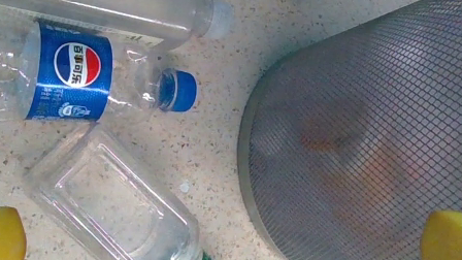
From the camera's view, which way would the blue-labelled bottle at 71,69 have to be slid to move it away from the gripper, right or left?
left
Suppose another picture is butted against this photo's right edge. Is the blue-labelled bottle at 71,69 nearer that shared border than the opposite edge?
no
